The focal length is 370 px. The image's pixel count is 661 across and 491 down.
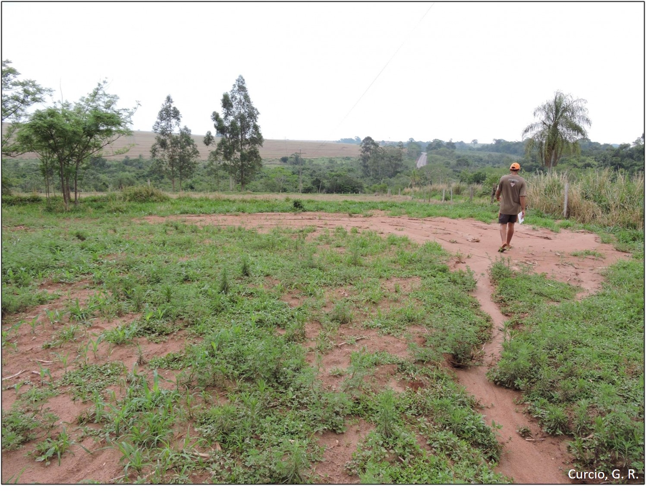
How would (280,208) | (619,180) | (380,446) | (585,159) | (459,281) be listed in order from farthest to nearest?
(585,159) > (280,208) > (619,180) > (459,281) > (380,446)

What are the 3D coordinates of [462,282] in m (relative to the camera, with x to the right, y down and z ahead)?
(1.88, 0.52, 5.30)

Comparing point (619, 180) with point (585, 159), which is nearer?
point (619, 180)

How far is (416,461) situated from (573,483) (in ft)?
3.15

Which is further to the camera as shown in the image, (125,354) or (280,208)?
(280,208)

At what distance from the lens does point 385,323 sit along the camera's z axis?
13.3 feet

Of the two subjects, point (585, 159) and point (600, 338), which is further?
point (585, 159)

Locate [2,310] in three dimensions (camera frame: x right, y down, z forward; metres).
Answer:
(-3.32, 0.65, 3.76)

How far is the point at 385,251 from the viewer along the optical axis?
7.01 meters

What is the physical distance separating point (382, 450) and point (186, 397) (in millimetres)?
1444

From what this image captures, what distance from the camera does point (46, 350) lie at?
3275mm

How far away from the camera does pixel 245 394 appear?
2.73m

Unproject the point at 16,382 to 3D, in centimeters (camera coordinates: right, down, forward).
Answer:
(-239, 104, 283)

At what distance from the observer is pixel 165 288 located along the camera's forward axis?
450 cm

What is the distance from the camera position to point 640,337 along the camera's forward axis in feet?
12.0

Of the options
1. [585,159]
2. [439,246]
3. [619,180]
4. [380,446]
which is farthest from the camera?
[585,159]

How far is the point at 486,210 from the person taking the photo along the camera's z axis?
12.8 metres

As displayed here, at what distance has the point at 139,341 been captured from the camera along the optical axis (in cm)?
349

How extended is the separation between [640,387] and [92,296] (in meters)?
5.30

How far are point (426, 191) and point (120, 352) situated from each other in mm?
21692

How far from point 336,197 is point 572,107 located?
1537 cm

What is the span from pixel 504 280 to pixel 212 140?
86.5 ft

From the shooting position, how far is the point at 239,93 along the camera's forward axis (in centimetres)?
2666
